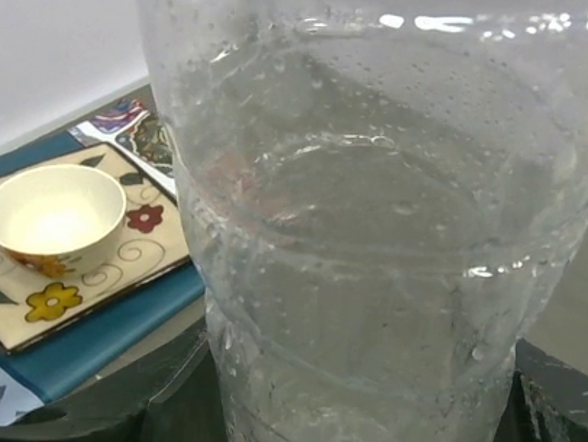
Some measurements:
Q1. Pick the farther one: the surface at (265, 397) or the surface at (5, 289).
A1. the surface at (5, 289)

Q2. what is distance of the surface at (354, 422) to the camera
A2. 103 millimetres

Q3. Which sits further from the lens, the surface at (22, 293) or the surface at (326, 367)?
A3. the surface at (22, 293)

